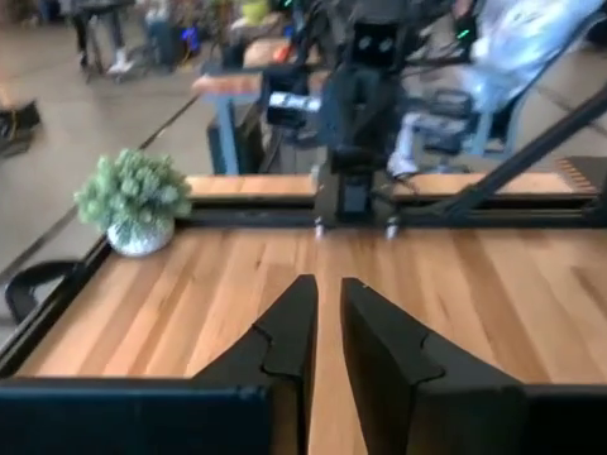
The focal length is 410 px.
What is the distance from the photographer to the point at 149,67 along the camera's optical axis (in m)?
5.453

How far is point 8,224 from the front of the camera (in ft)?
8.415

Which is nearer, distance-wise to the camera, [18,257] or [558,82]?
[18,257]

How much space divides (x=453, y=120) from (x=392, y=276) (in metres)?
0.233

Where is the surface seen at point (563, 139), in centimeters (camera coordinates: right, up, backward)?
(33.0, 11.2, -52.7)

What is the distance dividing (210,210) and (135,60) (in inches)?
216.11

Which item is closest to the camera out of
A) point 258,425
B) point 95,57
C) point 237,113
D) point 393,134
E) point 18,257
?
point 258,425

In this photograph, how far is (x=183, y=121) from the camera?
3991 millimetres

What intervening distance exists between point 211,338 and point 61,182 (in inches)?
125.54

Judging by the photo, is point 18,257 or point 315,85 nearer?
point 315,85

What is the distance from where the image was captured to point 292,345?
0.224ft

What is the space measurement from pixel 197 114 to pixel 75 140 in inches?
46.81

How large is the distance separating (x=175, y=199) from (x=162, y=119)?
154.11 inches

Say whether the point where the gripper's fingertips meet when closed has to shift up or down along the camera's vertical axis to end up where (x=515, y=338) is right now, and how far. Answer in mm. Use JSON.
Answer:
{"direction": "down", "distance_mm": 97}

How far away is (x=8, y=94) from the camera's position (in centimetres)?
453.5

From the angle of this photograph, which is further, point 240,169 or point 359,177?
point 240,169

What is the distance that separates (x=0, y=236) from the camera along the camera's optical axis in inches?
95.71

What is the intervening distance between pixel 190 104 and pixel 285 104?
182.15 inches

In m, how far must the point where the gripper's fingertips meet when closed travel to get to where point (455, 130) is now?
0.299

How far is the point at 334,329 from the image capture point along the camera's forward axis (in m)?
0.459

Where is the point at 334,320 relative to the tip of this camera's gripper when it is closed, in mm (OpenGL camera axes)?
(28, -87, -361)

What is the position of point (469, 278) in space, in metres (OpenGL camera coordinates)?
(0.208, -0.064, -0.519)

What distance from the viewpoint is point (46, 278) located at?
517mm

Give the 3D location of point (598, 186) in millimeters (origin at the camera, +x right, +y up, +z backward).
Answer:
(465, 65, -654)

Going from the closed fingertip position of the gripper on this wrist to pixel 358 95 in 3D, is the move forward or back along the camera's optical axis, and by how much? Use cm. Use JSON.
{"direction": "forward", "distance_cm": 24.3}

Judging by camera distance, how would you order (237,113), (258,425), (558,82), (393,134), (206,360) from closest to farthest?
(258,425), (393,134), (206,360), (237,113), (558,82)

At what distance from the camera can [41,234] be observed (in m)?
2.433
